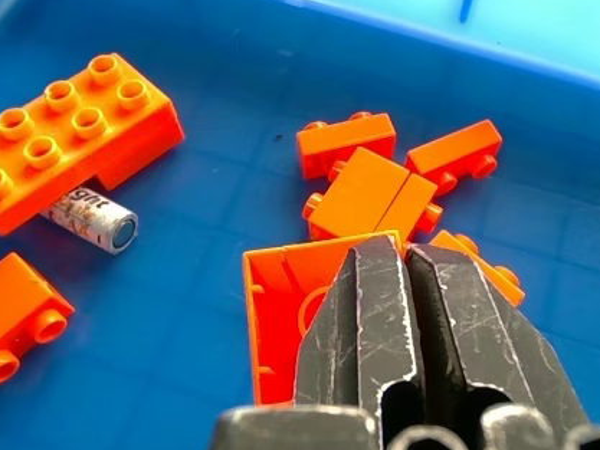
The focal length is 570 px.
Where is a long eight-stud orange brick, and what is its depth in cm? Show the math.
Location: (59, 137)
Endpoints: (34, 99), (84, 183)
Size in the image = √((84 − 34)² + (183 − 99)²) = 98 px
Real size ≈ 3.0 cm
Depth = focal length × real size / size in the image = 570 × 3.0 / 98 = 17.4 cm
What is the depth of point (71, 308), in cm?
16.1
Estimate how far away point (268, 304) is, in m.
0.120
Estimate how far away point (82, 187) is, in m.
0.170
